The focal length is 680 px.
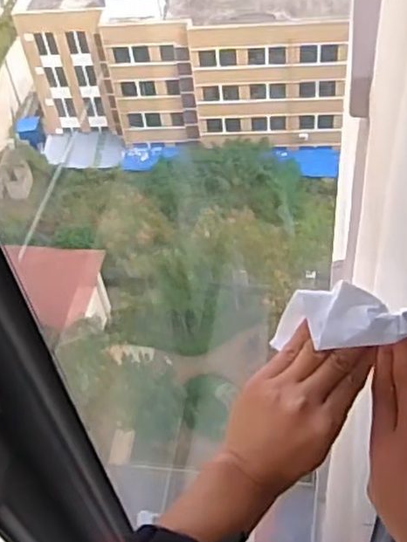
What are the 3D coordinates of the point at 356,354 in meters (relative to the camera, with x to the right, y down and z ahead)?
(0.107, 0.059, 0.474)

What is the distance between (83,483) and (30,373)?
0.626ft

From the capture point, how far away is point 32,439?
0.652m

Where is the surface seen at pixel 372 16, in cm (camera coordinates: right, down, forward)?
(42.8, -64.5, 170.9)

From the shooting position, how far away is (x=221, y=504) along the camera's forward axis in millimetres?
440

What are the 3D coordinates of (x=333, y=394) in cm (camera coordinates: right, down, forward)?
(8.9, 8.4, 46.1)

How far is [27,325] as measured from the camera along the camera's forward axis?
1.853 ft

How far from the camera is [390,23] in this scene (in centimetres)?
164.7

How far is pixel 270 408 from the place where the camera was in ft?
1.503

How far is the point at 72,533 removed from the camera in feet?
2.405

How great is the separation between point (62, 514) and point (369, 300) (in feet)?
1.468

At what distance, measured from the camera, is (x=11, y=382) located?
1.946ft

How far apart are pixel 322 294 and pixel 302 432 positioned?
3.63 inches

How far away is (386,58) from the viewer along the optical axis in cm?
170.0

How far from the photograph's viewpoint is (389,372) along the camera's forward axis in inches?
18.81
